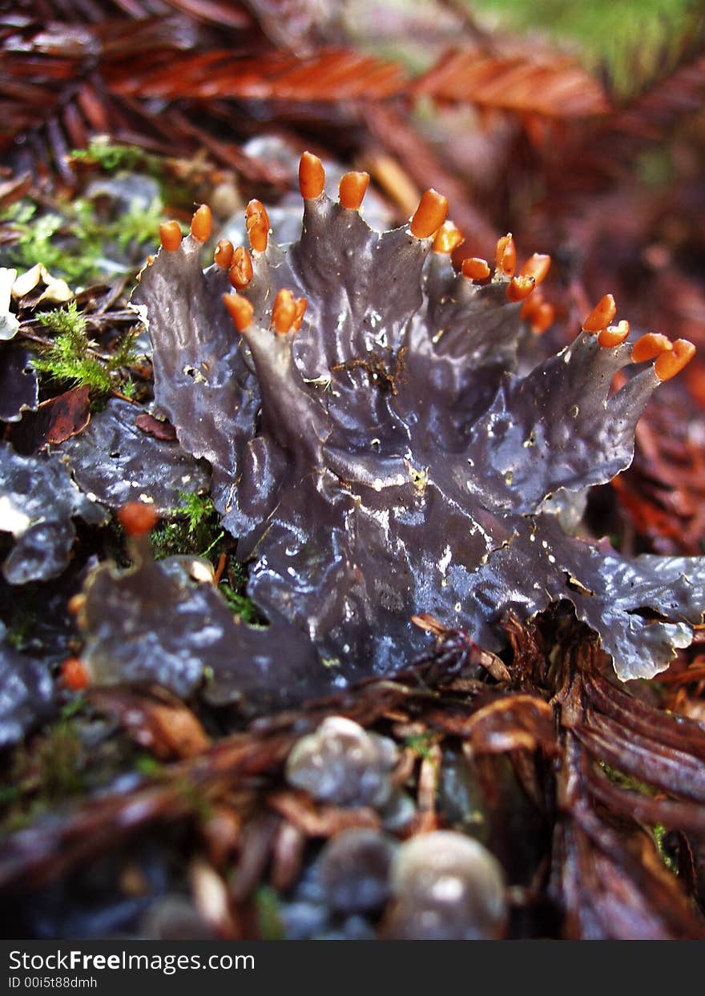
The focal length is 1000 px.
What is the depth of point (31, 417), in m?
0.130
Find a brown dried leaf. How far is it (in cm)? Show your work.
Location: (264, 78)
Opposite edges: (109, 78), (404, 76)
Span in pixels = √((404 - 109)² + (78 - 76)²) = 295 px
True span ≈ 5.5 cm
Depth = focal length × true span / span in pixels = 1000 × 5.5 / 295 = 18.6 cm
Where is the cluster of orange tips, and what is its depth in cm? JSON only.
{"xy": [279, 312], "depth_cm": 12.0}
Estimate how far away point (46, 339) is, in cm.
13.6
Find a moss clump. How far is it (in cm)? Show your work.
Location: (82, 353)
Opposite edges: (39, 320), (130, 385)
Span in pixels = √((130 - 39)² + (385 - 320)²) = 112 px
True span ≈ 1.5 cm
Depth = focal length × true span / span in pixels = 1000 × 1.5 / 112 = 13.4 cm
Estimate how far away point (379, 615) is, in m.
0.127
